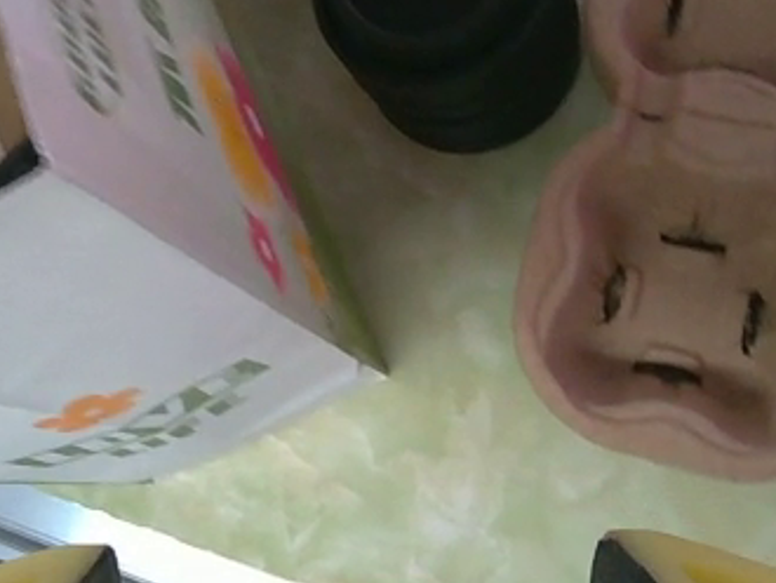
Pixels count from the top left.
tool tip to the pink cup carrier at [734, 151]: 23.5 cm.
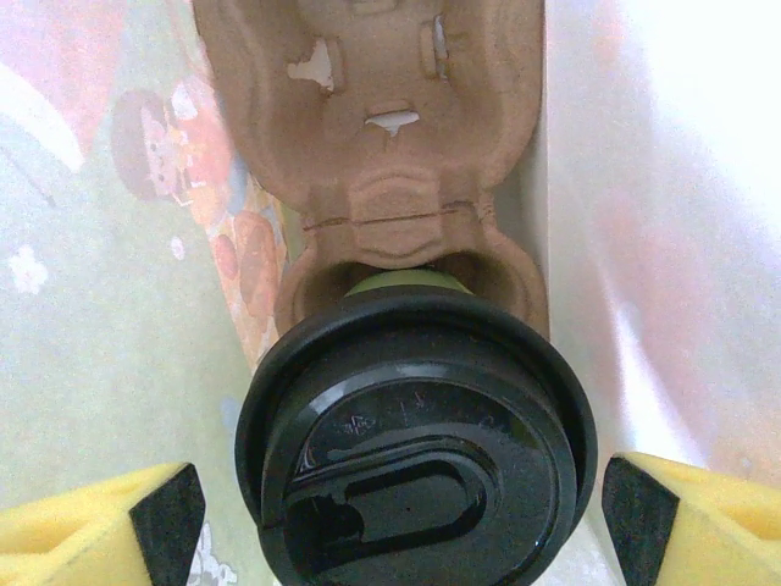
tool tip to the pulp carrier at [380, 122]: 14.4 cm.
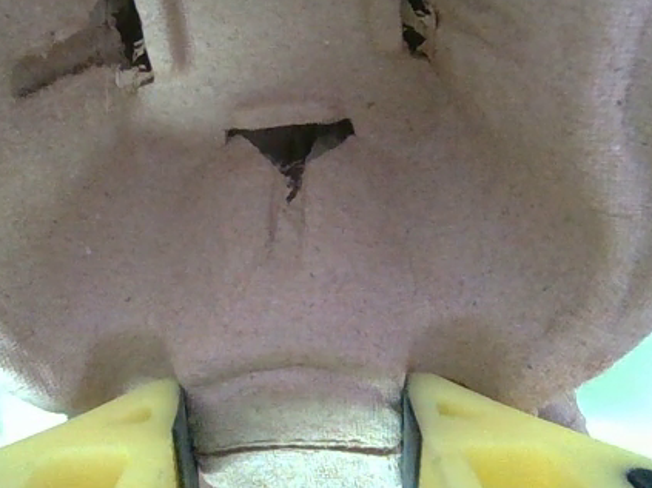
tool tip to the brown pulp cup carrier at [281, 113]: 4.7 cm.
